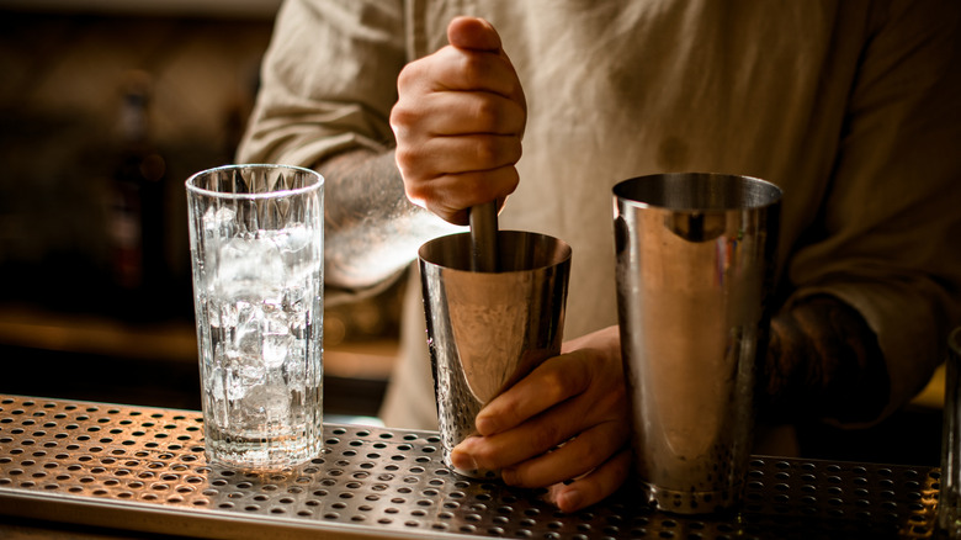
**How far away from the viewer does the stainless steel shaker tin at pixel (693, 327) sit?**
approximately 83.1 cm

**Report the longest visible dimension of the glass rim.**
approximately 7.9 cm

**I'm curious how wide the stainless steel shaker tin at pixel (693, 327) is.**
approximately 7.7 cm

**What is the distance between the camera and the glass rim?**
approximately 88.3 cm

**longest dimension the stainless steel shaker tin at pixel (693, 327)**
approximately 17.9 cm

